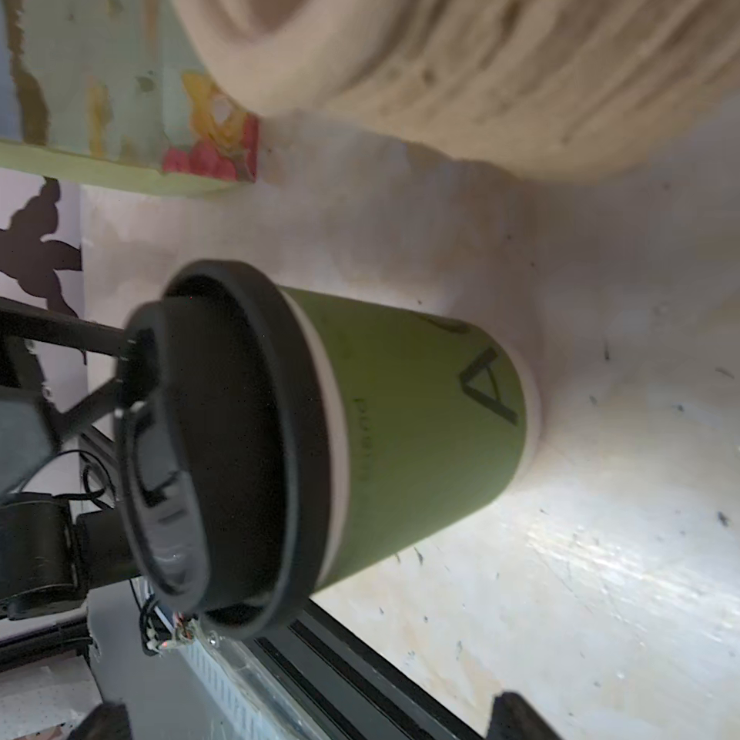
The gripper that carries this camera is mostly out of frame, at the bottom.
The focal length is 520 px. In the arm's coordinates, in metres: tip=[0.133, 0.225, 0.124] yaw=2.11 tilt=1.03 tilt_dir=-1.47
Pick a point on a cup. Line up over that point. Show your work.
Cup: pixel (395, 436)
Where the gripper would land: (612, 581)
Gap right in the image: about -0.014 m
Gap up in the image: about 0.045 m
Image right, in the arm's axes = (cos(yaw), sin(yaw)) = (cos(2.11), sin(2.11)) = (-0.513, 0.858)
Image up, in the arm's axes = (-sin(yaw), cos(yaw)) = (-0.858, -0.513)
Move = gap right * image right + gap up * image up = -0.014 * (-0.513, 0.858) + 0.045 * (-0.858, -0.513) = (-0.031, -0.035) m
New position = tip + move = (0.133, 0.225) + (-0.031, -0.035) = (0.102, 0.190) m
Length of the move = sqrt((-0.031)^2 + (-0.035)^2) = 0.047 m
Lined up before the move (within 0.02 m)? 0.047 >= 0.02, so no
